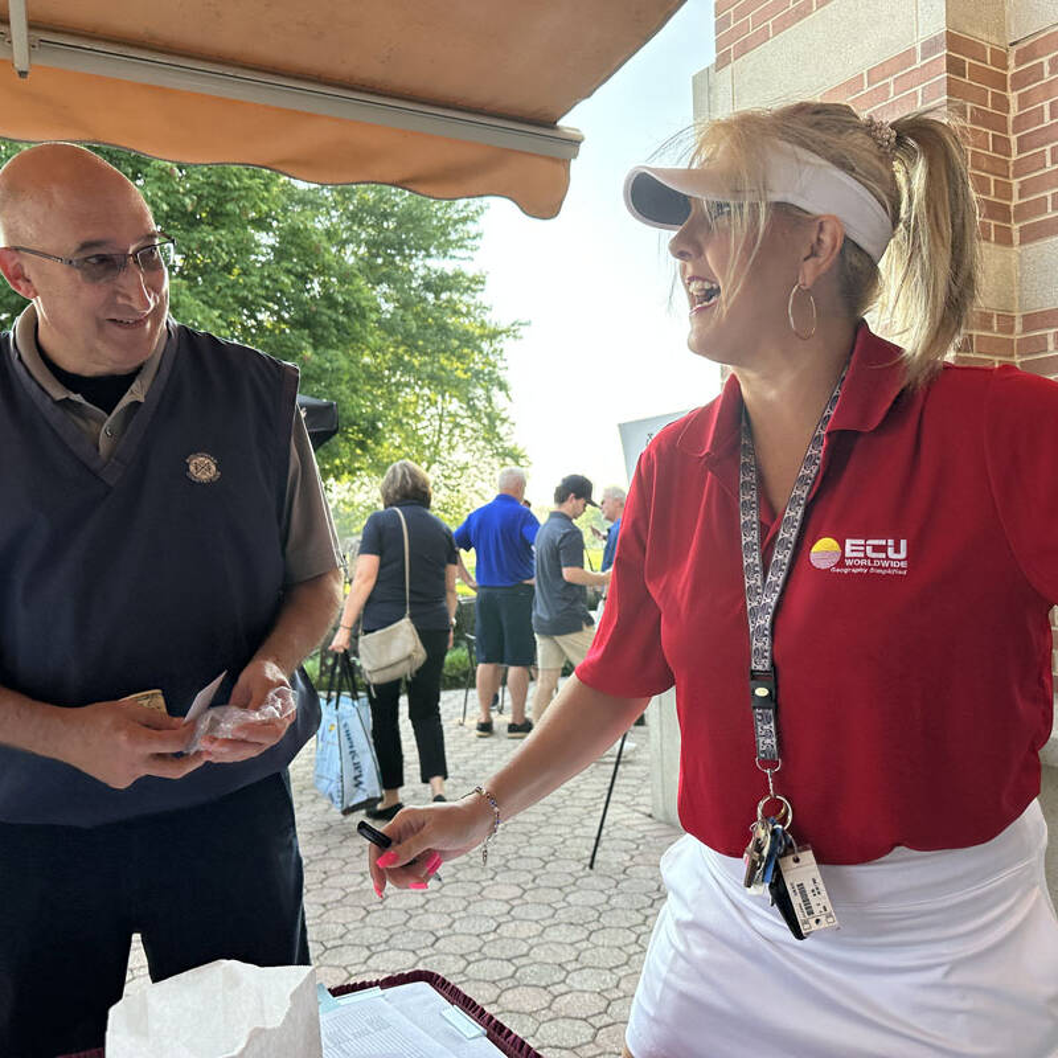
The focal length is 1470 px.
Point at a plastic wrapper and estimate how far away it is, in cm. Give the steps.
Location: (241, 717)
Endpoints: (188, 743), (294, 698)
Apparent size = √((294 - 188)² + (743 - 698)²) = 115 px
True size ≈ 11.0 cm
Distance from the camera = focal length × true size / apparent size = 1470 × 11.0 / 115 = 140.6 cm
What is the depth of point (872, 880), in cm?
127.6
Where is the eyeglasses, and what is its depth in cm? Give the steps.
Location: (115, 261)
Endpoints: (5, 247), (175, 258)
Apparent size = √((175 - 5)² + (258 - 247)²) = 170 px
True size ≈ 17.8 cm
Distance from the camera = focal length × true size / apparent size = 1470 × 17.8 / 170 = 153.9 cm
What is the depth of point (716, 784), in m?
1.330
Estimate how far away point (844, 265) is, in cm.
136.4
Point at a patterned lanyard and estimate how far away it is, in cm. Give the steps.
Location: (774, 582)
Endpoints: (770, 792), (845, 368)
Apparent size = √((845 - 770)² + (792 - 368)²) = 431 px
True size ≈ 38.5 cm
Distance from the camera = focal length × true size / apparent size = 1470 × 38.5 / 431 = 131.3 cm
